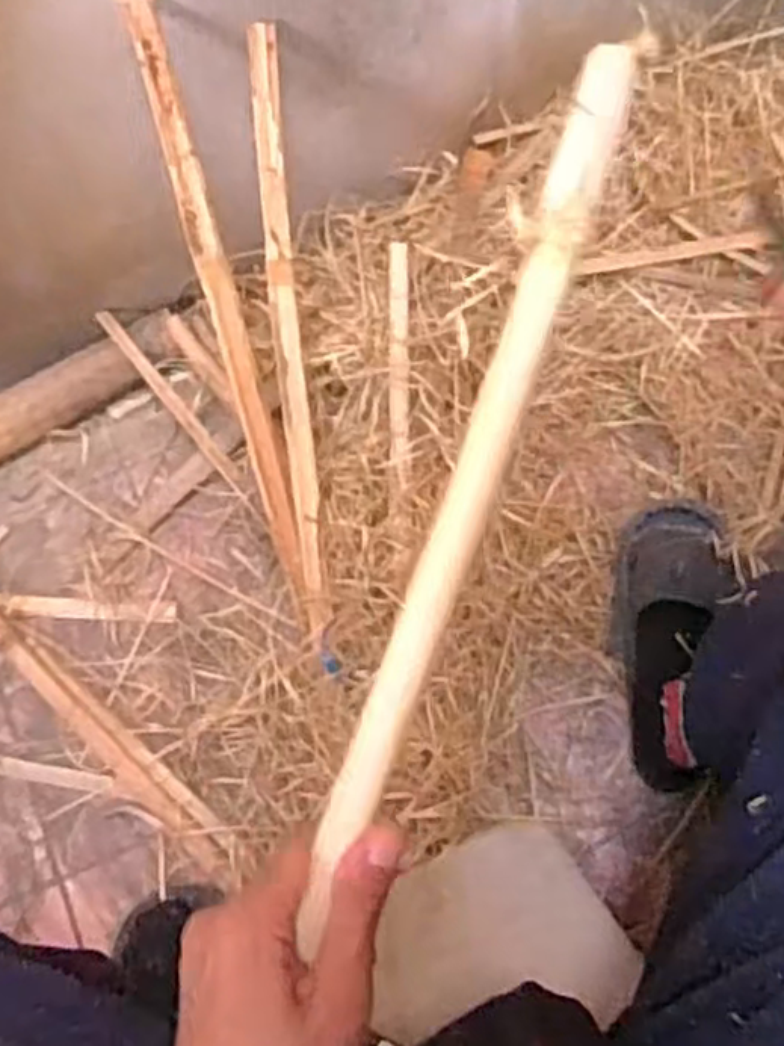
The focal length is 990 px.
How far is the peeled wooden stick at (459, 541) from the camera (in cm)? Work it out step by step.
Endpoints: (626, 40), (303, 963)
Real size ≈ 36.9 cm
Size in pixels = √((626 - 303)² + (963 - 40)²) = 978 px
Depth = focal length × real size / size in pixels = 990 × 36.9 / 978 = 37.4 cm
